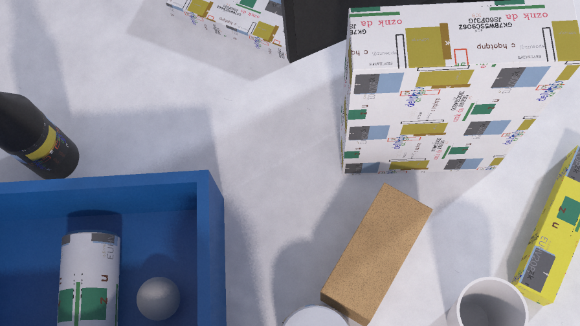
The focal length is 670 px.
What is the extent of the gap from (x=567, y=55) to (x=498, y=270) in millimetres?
326

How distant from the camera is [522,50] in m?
0.551

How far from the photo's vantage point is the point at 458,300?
0.672m

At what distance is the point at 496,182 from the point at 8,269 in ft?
1.990

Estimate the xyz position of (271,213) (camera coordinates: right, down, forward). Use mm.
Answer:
(-23, 63, 827)

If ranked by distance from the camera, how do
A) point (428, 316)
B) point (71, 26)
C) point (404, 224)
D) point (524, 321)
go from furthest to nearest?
point (71, 26) > point (428, 316) > point (404, 224) > point (524, 321)

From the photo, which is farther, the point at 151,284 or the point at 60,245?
the point at 60,245

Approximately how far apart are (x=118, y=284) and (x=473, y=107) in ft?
1.454

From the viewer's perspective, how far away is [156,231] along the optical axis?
2.700 feet

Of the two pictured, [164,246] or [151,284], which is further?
[164,246]

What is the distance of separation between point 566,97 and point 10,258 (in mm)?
725

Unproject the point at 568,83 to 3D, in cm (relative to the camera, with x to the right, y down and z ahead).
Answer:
(35.9, -10.2, 86.2)

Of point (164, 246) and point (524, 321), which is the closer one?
point (524, 321)

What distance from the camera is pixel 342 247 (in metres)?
0.810

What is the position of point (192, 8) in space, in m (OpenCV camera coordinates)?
(-0.128, -0.203, 0.881)

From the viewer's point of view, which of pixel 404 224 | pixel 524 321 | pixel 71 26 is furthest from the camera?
pixel 71 26

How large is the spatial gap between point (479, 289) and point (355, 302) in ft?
0.447

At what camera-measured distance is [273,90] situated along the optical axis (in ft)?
2.879

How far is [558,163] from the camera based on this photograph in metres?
0.830

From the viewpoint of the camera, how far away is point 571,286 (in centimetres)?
78.3

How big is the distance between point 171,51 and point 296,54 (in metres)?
0.253

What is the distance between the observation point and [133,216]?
0.830 m

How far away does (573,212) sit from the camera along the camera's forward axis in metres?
0.774
